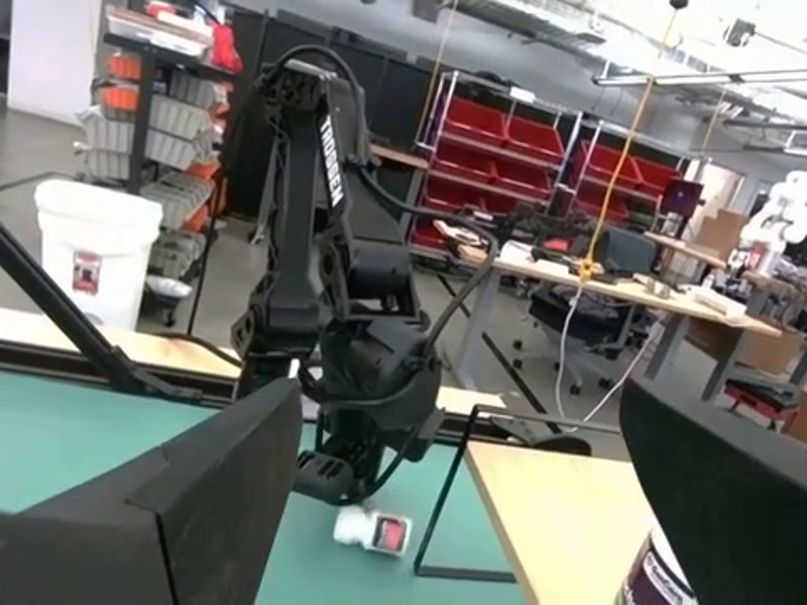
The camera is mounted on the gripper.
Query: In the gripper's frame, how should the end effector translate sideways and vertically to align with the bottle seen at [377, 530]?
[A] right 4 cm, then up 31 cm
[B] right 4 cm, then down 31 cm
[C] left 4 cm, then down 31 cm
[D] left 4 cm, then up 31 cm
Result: [C]
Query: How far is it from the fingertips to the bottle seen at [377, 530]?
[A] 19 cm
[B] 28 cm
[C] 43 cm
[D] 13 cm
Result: [C]
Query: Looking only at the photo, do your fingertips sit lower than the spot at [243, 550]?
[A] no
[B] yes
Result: [A]
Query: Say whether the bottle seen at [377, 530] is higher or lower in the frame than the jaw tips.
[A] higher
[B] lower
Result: [B]
